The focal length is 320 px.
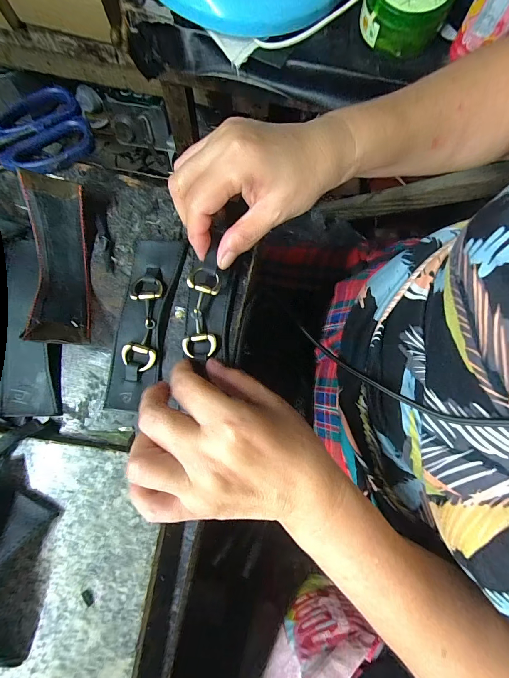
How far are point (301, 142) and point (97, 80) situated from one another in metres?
0.787

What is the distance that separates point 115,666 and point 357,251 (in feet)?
1.493

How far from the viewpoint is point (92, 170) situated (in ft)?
0.899

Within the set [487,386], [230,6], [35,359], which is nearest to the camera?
[487,386]

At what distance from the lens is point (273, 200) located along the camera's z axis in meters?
0.210

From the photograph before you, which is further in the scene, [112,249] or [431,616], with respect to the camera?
[112,249]

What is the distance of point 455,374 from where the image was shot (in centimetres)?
20.3

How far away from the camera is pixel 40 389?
237mm

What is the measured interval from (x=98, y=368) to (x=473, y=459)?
25.8 cm

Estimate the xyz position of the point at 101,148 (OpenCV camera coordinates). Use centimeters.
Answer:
(-52.8, -65.6, 108.7)

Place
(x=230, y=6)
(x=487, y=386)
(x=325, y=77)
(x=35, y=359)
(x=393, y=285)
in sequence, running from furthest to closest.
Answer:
(x=325, y=77), (x=230, y=6), (x=393, y=285), (x=35, y=359), (x=487, y=386)

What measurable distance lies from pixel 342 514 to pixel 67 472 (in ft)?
0.596

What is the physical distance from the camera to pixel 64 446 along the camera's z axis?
0.709 feet

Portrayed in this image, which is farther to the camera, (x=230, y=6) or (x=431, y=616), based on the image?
(x=230, y=6)

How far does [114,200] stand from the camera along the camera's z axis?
26.9cm

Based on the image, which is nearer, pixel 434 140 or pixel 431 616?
pixel 431 616

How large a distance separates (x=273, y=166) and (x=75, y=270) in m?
0.175

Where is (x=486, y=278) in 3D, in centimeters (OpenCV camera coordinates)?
(13.5, -3.5, 18.4)

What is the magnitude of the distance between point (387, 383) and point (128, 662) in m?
0.258

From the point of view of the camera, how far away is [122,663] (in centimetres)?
19.2

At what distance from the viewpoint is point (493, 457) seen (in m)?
0.171

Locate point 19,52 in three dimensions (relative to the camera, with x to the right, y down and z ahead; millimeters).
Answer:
(-526, -642, 706)

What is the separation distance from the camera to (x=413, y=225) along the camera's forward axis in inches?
40.71
